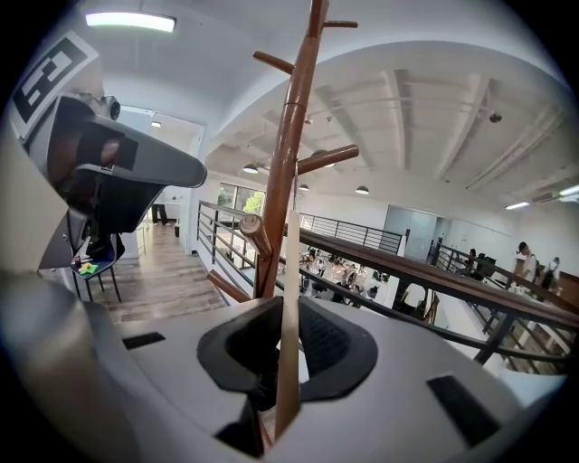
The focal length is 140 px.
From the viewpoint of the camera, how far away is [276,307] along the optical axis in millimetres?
93

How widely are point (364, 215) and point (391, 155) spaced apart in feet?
8.397

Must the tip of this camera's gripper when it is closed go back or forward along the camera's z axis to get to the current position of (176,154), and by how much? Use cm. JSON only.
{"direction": "back", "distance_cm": 2.8}

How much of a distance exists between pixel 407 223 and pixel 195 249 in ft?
21.732

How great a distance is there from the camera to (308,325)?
0.274ft

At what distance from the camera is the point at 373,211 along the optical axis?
197.96 inches

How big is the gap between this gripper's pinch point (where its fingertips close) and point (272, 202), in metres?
0.106

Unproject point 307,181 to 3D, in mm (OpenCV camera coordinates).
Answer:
(836, -2508, 6767)

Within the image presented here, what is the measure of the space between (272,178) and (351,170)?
251.60 inches

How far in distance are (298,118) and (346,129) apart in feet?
13.844

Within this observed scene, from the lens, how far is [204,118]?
5.917 feet

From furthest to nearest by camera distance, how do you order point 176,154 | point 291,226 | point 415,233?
point 415,233, point 291,226, point 176,154

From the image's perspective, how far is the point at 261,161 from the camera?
17.417 ft

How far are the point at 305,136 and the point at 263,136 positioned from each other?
1.317m

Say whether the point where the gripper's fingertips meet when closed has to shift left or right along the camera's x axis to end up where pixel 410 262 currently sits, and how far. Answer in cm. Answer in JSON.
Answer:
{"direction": "right", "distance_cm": 49.4}

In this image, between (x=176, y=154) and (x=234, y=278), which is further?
(x=234, y=278)

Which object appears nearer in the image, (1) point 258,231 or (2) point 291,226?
(1) point 258,231

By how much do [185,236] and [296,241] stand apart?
2.969 m

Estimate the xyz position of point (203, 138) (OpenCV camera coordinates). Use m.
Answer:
(-1.593, -1.661, 1.962)

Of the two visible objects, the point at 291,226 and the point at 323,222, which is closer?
the point at 291,226

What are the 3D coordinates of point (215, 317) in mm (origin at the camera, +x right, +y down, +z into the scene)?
(-42, 49, 63)

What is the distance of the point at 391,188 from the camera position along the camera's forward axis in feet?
14.284

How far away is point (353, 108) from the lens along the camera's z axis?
228.7 centimetres

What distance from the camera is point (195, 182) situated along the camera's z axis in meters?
0.103

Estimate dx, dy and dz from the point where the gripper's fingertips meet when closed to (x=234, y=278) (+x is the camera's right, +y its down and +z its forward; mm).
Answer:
(-697, 551, 1492)

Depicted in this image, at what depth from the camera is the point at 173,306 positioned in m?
1.121

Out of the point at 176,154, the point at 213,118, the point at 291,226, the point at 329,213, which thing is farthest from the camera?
the point at 329,213
